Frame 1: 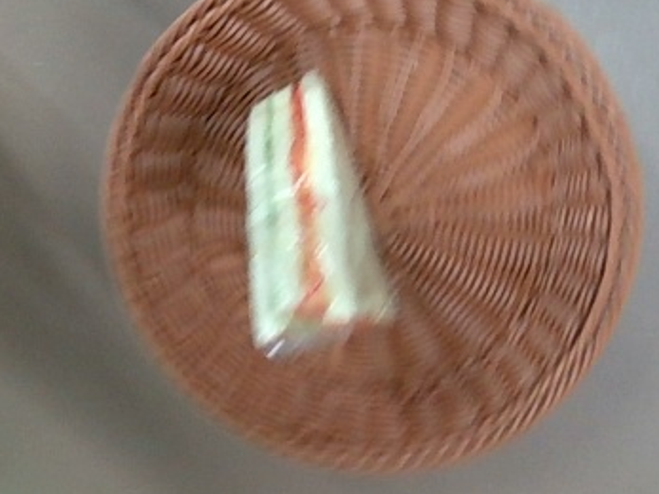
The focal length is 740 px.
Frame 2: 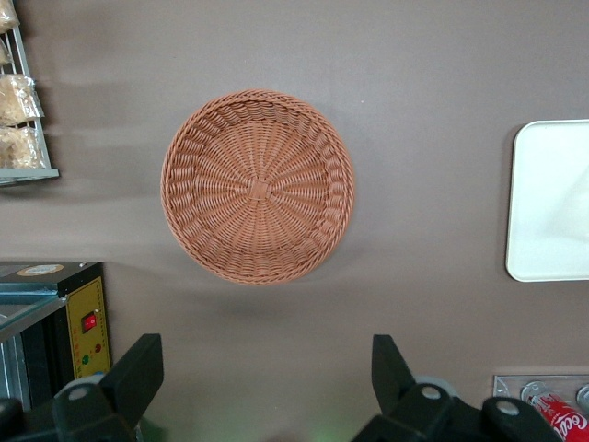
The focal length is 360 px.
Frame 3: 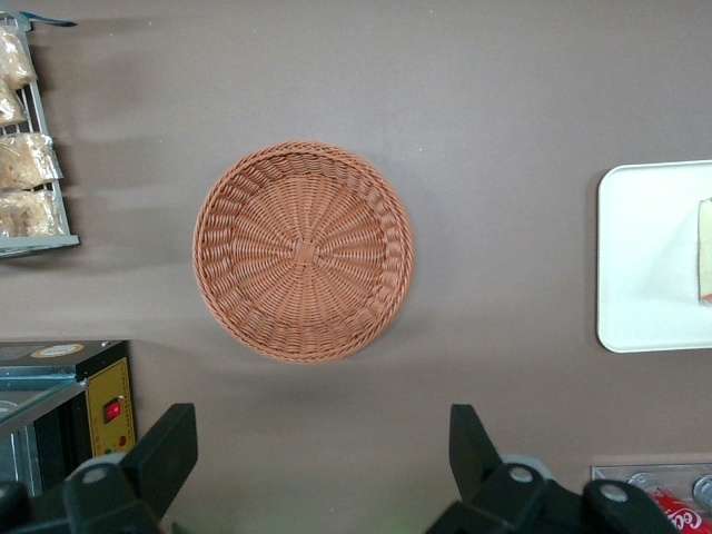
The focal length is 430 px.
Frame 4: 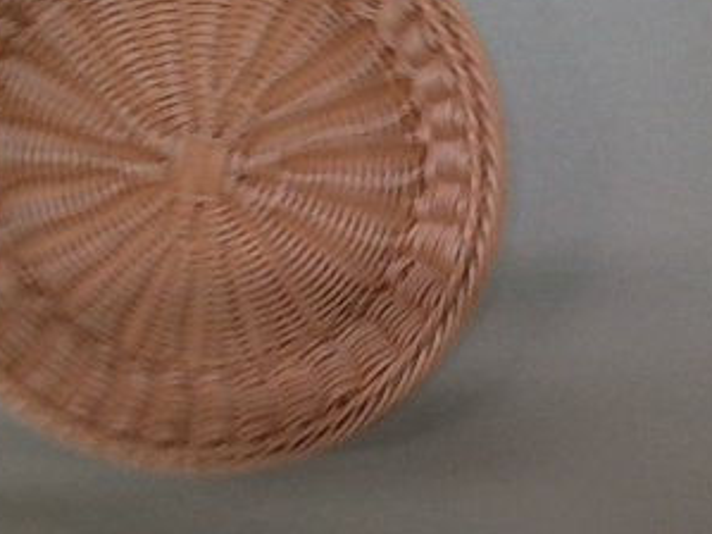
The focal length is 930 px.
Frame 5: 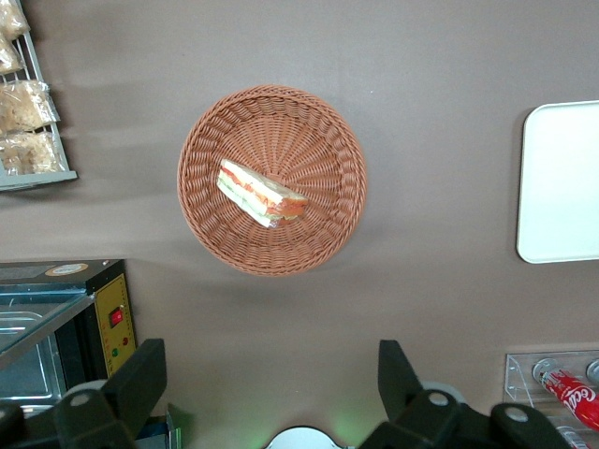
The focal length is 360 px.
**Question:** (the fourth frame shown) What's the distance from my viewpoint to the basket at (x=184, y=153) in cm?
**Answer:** 47.5

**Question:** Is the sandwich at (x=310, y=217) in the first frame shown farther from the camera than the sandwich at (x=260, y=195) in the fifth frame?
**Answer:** no

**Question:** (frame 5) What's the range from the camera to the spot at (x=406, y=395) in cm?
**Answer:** 11.2

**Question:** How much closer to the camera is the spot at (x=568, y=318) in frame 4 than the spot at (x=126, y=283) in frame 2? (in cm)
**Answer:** 12.4

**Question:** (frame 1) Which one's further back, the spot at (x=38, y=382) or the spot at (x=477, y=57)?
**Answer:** spot at (x=38, y=382)

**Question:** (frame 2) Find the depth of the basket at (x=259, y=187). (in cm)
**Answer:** 57.9

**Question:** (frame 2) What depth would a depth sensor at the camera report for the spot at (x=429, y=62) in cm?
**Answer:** 55.4

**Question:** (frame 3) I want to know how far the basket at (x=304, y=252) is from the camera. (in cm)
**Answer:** 61.2

